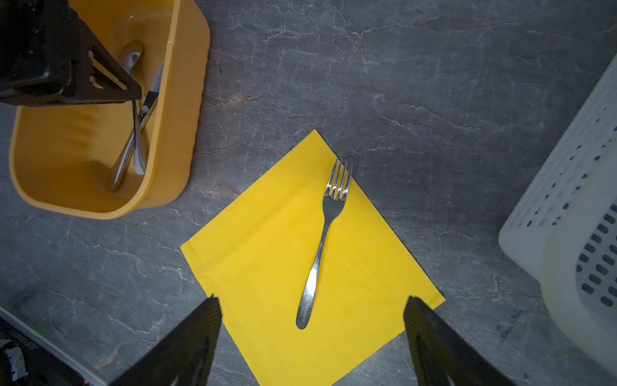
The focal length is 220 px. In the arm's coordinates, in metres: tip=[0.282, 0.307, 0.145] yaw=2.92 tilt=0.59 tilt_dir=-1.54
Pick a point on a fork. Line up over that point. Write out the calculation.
Fork: at (324, 240)
Going straight down, the gripper lands at: (330, 251)
Offset right in the image ~ -0.007 m
Offset up in the image ~ 0.011 m
Image right, in the arm's axes = (cos(yaw), sin(yaw)) = (cos(2.92), sin(2.92)) = (-0.976, 0.220)
Image up, in the arm's axes = (-sin(yaw), cos(yaw)) = (-0.220, -0.976)
Move = offset right * image right + offset up * image up = -0.007 * (-0.976, 0.220) + 0.011 * (-0.220, -0.976) = (0.004, -0.012) m
New position = tip + move = (0.282, 0.307) + (0.004, -0.012) = (0.286, 0.295) m
Length of the move = sqrt(0.004**2 + (-0.012)**2) = 0.013 m
Lined up to begin with (within 0.02 m)? 0.013 < 0.02, so yes
